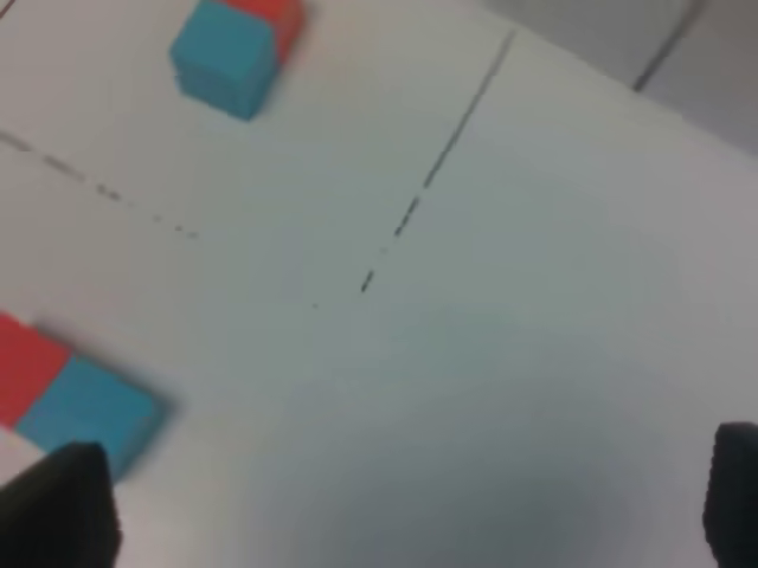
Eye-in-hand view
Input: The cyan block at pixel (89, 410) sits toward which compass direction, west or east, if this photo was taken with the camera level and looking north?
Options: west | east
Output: west
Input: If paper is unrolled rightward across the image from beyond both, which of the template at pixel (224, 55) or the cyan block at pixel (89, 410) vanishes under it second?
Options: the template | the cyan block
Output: the template
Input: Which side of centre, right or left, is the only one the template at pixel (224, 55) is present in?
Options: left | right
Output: left
